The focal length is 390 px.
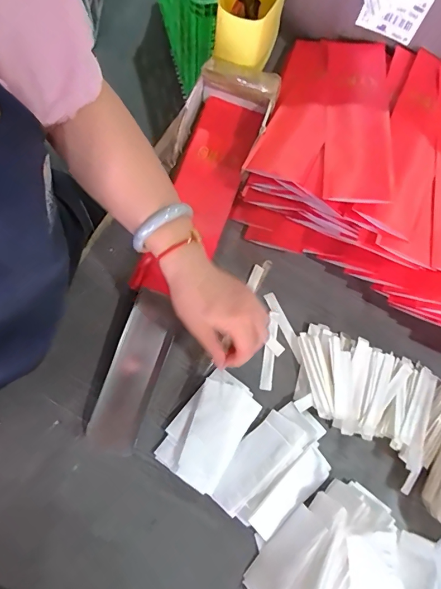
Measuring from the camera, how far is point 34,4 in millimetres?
262

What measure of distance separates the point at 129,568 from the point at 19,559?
0.355 feet

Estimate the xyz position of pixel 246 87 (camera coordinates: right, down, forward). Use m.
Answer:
(0.033, -0.261, 0.498)

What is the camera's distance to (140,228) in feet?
1.257

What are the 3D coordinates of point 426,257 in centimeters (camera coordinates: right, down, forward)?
(22.3, -4.0, 42.7)

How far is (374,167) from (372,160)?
0.012 m

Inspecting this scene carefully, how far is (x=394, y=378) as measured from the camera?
455 millimetres

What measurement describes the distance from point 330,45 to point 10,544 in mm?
720

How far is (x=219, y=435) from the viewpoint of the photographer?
429 millimetres

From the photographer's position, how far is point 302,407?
1.447ft

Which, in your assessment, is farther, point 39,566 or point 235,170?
point 235,170

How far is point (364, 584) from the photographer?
1.205 ft

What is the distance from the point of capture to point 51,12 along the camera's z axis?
0.274 m

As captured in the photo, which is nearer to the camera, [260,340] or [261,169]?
[260,340]

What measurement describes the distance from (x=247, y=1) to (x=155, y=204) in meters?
0.325

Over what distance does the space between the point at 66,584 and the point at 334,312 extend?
1.329 ft

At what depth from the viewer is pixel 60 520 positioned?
0.411 m

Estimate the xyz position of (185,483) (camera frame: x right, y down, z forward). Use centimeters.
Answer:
(-3.8, 20.1, 42.1)

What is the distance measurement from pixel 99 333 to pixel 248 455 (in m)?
0.216

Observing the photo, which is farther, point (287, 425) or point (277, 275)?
point (277, 275)

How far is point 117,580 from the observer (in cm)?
39.5
